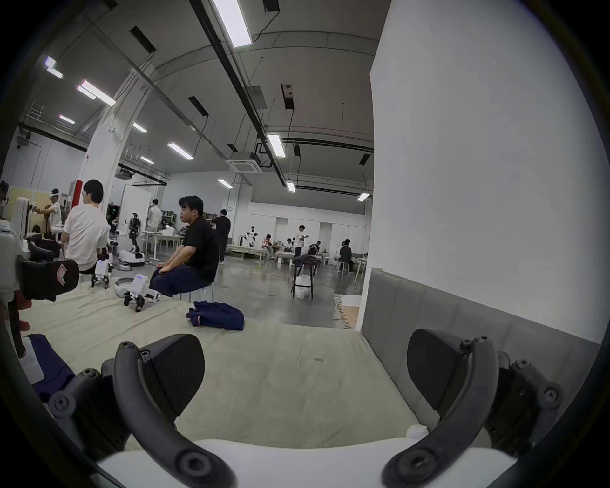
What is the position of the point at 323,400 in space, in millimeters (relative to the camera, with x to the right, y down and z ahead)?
(57, 472, 414)

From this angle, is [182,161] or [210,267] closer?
[210,267]

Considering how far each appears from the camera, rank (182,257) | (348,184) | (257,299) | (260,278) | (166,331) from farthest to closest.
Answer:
1. (348,184)
2. (260,278)
3. (257,299)
4. (182,257)
5. (166,331)

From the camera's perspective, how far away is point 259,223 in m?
8.36

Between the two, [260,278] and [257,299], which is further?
[260,278]

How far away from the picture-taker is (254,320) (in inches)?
37.55

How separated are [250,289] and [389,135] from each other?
3.15 m

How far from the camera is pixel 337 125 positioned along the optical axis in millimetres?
5537

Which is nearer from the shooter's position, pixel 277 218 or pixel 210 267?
pixel 210 267

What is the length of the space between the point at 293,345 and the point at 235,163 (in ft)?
19.33

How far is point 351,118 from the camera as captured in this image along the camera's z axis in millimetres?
5047

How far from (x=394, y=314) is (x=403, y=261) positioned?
12.18 inches

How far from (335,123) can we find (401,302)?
6.69 m

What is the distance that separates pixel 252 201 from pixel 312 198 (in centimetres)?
293.3

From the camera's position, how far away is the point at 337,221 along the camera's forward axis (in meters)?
8.40

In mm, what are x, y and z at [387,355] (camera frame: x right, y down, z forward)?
(330, 444, 588)

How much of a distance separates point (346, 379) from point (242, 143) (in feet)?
29.14

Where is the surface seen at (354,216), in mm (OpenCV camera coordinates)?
(2385, -1372, 8478)

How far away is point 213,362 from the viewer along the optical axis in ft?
1.67

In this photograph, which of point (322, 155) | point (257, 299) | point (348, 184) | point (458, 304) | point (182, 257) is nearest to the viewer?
point (458, 304)

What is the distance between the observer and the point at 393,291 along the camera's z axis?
669mm

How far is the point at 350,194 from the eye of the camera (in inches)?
336.97

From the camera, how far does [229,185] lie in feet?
26.85
